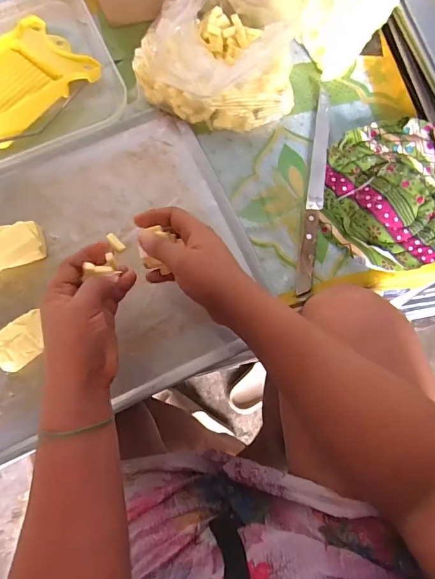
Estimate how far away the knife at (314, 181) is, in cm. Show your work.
Opposite edges: (326, 93), (300, 301)
Real span parallel to the image plane ≈ 25.2 cm
Span in the image = √((326 - 300)² + (301 - 93)²) = 210 px
Focal length ≈ 410 px
Depth = focal length · real span / span in the image = 410 · 25.2 / 210 = 49.2 cm
